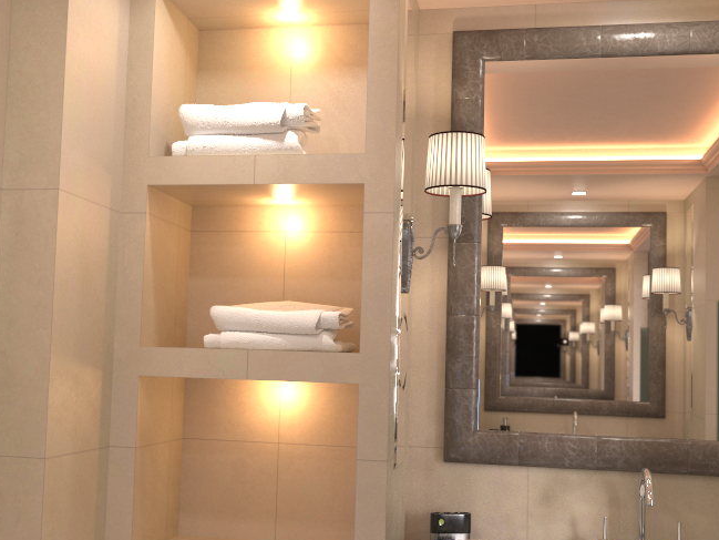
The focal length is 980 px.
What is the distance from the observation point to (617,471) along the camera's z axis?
289 centimetres

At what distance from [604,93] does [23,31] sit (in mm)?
1666

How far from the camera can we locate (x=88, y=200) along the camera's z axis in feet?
8.15

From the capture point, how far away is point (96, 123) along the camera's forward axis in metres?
2.53

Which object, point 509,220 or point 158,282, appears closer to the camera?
point 158,282

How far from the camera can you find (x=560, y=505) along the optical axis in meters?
2.91

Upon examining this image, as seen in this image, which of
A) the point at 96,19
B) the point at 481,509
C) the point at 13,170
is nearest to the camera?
the point at 13,170

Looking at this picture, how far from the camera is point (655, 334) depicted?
2.89 meters

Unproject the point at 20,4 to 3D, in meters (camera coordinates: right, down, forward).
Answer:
(-0.83, -0.65, 2.39)

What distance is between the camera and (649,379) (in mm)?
2884

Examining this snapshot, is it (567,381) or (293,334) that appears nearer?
(293,334)

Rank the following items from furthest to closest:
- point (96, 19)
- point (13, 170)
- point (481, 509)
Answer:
point (481, 509) > point (96, 19) > point (13, 170)

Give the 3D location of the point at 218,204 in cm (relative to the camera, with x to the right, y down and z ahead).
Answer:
(-43, -20, 299)

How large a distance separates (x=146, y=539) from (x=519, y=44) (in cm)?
182

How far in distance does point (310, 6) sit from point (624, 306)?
127 centimetres

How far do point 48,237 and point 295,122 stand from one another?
74 centimetres

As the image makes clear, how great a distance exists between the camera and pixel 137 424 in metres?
2.63

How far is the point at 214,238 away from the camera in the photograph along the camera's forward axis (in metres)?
3.03

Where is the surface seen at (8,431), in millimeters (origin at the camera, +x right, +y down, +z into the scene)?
(-834, 384, 2285)

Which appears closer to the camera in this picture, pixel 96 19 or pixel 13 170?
pixel 13 170

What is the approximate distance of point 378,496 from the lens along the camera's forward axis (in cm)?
250

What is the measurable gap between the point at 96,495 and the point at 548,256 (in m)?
1.47

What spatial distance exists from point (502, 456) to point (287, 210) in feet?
3.20
